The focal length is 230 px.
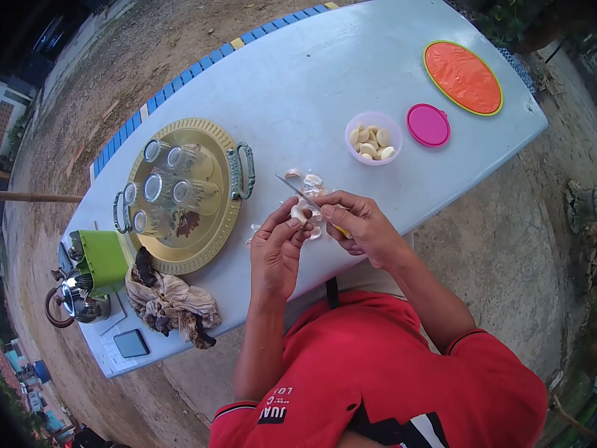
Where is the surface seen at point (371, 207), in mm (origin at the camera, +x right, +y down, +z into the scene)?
(98, -23, 298)

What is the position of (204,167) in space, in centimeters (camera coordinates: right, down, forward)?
(-19.4, -11.6, 43.7)

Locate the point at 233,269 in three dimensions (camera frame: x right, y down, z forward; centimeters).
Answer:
(-12.8, 8.8, 43.2)

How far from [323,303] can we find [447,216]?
0.859 m

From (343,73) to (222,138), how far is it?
0.947 feet

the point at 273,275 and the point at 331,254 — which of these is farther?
the point at 331,254

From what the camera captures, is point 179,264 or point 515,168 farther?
point 515,168

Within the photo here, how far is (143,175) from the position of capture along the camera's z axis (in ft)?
1.479

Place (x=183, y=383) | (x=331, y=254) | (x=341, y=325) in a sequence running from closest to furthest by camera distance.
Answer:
(x=341, y=325) < (x=331, y=254) < (x=183, y=383)

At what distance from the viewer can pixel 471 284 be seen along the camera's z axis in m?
0.913

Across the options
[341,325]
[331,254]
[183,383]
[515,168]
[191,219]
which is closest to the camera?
[341,325]

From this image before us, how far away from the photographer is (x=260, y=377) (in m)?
0.308

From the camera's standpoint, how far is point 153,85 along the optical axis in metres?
1.274

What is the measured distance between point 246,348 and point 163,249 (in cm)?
29.2

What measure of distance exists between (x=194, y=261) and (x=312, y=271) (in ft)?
0.750

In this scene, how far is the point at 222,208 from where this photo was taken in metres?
0.435

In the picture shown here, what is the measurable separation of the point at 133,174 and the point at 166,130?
5.35 inches

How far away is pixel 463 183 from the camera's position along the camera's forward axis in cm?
36.8

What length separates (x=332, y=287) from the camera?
47.4cm

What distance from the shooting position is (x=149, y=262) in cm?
42.3

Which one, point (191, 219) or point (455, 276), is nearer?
point (191, 219)

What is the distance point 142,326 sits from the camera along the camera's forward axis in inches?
18.84

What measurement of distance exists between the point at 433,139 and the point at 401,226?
0.620ft
